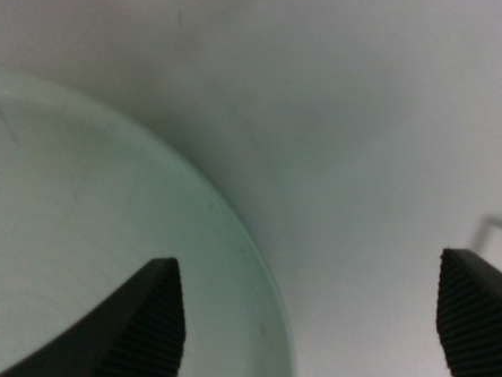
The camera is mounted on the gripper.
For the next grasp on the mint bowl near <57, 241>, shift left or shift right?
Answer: left
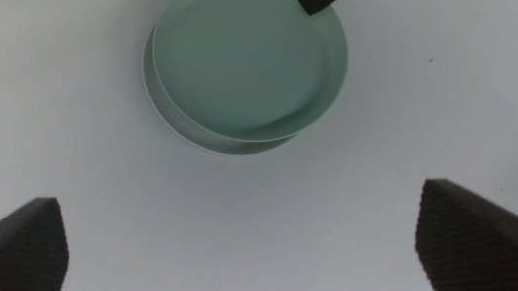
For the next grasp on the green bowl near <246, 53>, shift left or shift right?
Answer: right
